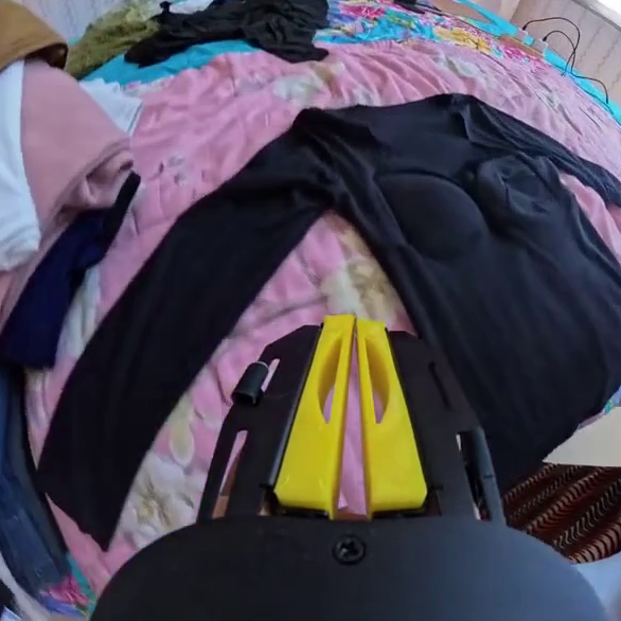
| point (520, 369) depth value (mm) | 265 |
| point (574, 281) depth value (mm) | 295 |
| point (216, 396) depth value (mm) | 260 |
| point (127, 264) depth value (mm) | 322 |
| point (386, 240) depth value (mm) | 307 |
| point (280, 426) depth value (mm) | 77 |
